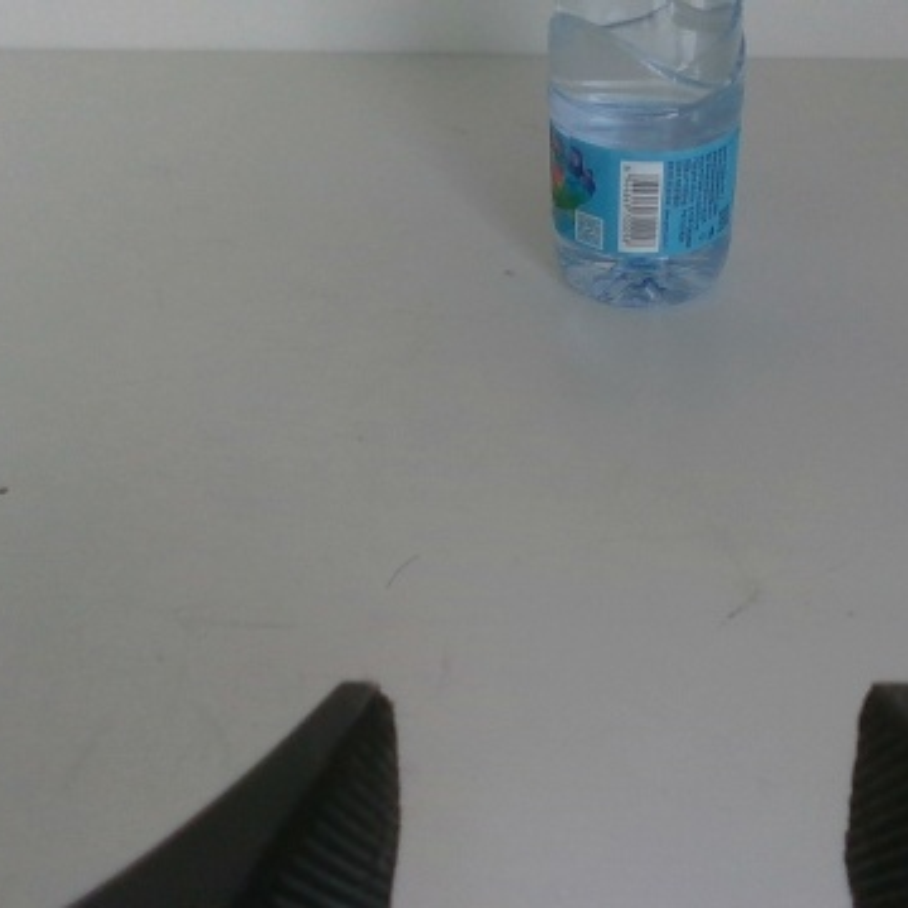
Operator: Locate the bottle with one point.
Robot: (641, 152)
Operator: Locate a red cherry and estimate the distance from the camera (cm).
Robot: not in frame
